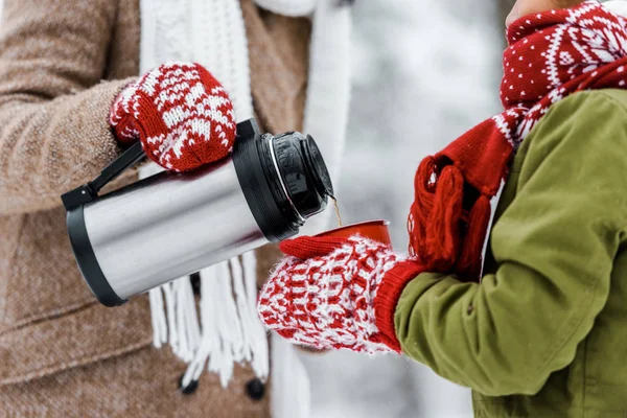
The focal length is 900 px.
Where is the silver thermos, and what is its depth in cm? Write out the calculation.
Location: (193, 213)
Opposite edges: (74, 255), (325, 167)
Apparent size = sqrt((325 - 74)**2 + (255 - 167)**2) = 266 px
Real size ~ 29.5 cm
Distance from the camera = focal length * real size / apparent size = 900 * 29.5 / 266 = 99.8 cm
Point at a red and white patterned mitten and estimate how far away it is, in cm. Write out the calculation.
Location: (337, 293)
Opposite edges: (259, 297), (420, 270)
Apparent size = sqrt((420 - 259)**2 + (297 - 270)**2) = 163 px
Real size ~ 16.4 cm
Distance from the camera = focal length * real size / apparent size = 900 * 16.4 / 163 = 90.6 cm
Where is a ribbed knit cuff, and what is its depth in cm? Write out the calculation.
Location: (392, 299)
Opposite edges: (381, 340), (403, 261)
Apparent size = sqrt((403 - 381)**2 + (340 - 261)**2) = 82 px
Real size ~ 7.7 cm
Distance from the camera = focal length * real size / apparent size = 900 * 7.7 / 82 = 84.5 cm
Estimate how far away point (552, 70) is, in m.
0.85
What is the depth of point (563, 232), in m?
0.78
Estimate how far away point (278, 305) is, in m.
0.95
